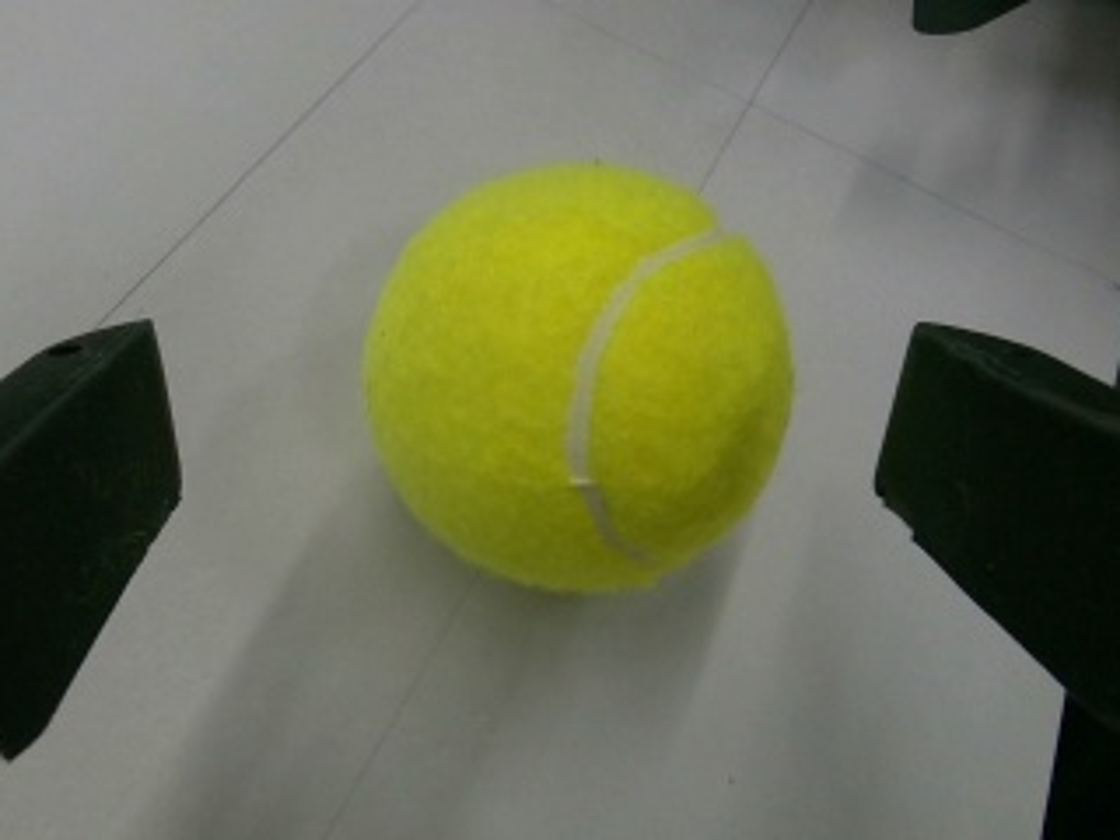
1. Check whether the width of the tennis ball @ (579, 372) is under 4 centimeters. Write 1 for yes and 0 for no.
0
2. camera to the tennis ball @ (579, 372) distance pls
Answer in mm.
93 millimeters
